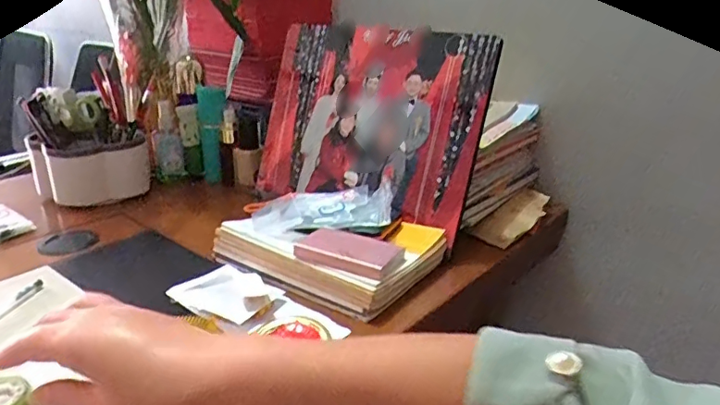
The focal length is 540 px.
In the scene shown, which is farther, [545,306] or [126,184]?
[126,184]

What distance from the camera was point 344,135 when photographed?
0.661m

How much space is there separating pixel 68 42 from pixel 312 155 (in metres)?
1.219

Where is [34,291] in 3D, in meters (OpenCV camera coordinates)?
(-0.313, 0.086, 0.519)

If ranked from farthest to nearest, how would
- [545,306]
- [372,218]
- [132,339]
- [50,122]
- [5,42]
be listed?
[5,42] > [50,122] > [545,306] > [372,218] > [132,339]

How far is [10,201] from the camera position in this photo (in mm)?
743

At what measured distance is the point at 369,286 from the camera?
479 mm

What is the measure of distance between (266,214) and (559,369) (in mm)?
377

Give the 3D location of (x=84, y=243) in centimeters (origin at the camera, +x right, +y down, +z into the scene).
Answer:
(-32.1, 4.8, 62.9)

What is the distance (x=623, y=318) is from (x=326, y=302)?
32.4cm

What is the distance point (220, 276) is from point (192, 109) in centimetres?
36.1

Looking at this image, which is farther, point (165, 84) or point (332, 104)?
point (165, 84)

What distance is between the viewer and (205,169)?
81.5 cm

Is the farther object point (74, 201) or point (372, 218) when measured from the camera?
point (74, 201)

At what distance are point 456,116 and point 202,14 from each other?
540 millimetres

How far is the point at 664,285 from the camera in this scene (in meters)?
0.506

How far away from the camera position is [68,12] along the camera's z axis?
1510 millimetres

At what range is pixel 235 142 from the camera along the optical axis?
78.1cm

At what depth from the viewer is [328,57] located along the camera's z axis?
0.679m

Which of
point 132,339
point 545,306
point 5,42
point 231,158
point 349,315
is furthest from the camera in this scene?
point 5,42

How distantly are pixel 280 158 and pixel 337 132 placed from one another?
96 millimetres

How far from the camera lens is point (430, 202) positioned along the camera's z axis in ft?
1.935

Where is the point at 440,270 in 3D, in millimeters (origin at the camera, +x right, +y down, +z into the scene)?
(84, 71, 564)
